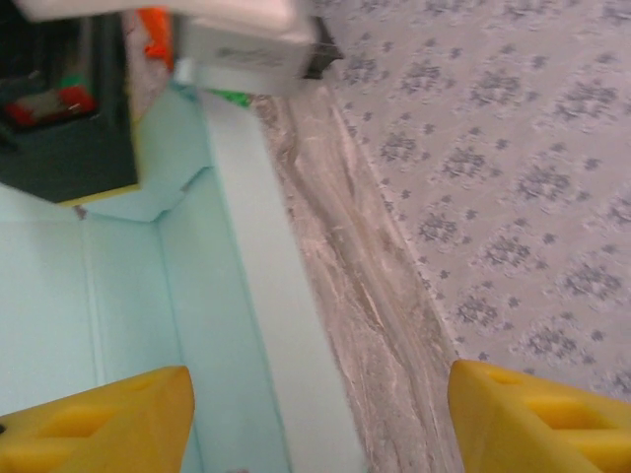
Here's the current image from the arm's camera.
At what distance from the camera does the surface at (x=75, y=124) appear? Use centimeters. 10.6
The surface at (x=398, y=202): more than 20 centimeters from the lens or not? yep
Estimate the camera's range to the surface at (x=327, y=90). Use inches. 19.5
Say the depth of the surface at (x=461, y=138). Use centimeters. 44.8
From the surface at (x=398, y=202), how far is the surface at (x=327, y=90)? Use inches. 6.8
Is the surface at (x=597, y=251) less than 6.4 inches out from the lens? nope
